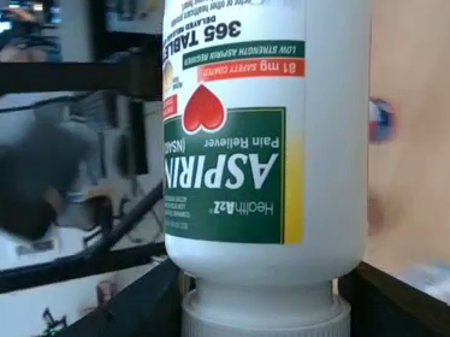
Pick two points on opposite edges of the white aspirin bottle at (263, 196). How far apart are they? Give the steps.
Physical size ≈ 4.5 cm
Opposite edges: (165, 196), (366, 198)
Size in pixels = √((366 - 165)² + (198 - 196)²) = 201 px
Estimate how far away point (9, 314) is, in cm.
268.8
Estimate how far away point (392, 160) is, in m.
0.328
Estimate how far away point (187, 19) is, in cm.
8.3
